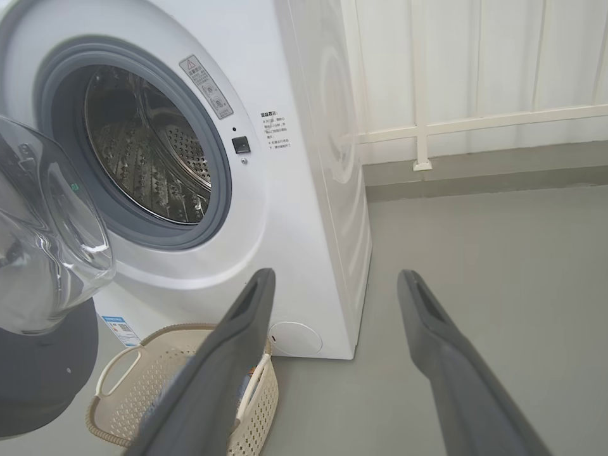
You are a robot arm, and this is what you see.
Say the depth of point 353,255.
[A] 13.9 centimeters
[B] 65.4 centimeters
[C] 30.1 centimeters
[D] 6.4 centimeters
B
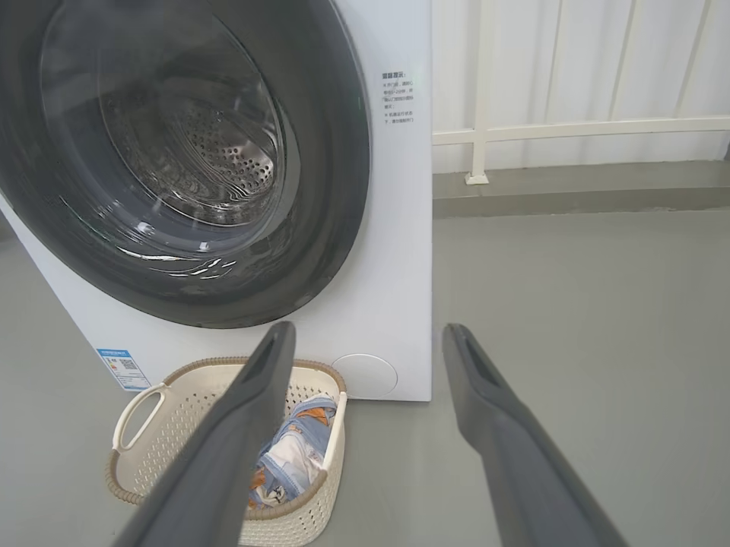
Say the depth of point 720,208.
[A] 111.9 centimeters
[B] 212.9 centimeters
A
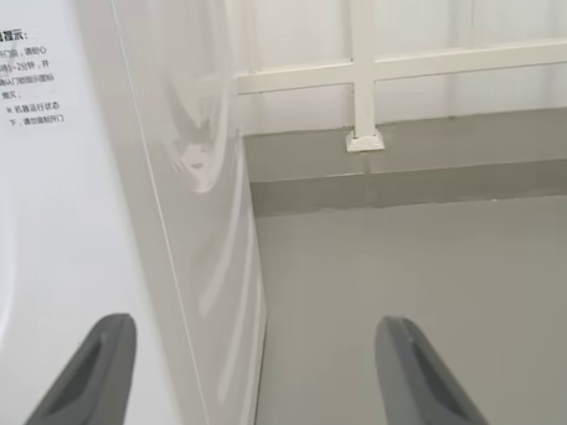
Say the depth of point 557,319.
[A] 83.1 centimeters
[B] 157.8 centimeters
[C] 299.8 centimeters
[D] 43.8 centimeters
A
